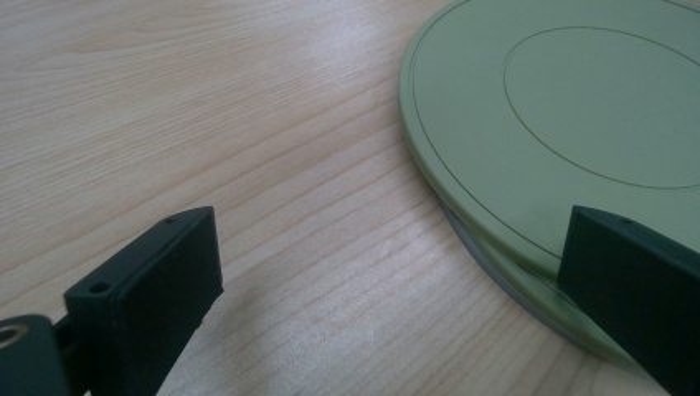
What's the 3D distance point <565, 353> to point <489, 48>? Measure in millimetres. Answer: 111
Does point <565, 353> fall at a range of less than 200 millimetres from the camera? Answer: yes
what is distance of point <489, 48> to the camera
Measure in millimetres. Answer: 140
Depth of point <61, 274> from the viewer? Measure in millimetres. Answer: 113
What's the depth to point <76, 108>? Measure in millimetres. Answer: 150
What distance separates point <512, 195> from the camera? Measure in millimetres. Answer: 112
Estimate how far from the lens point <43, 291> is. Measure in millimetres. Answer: 111
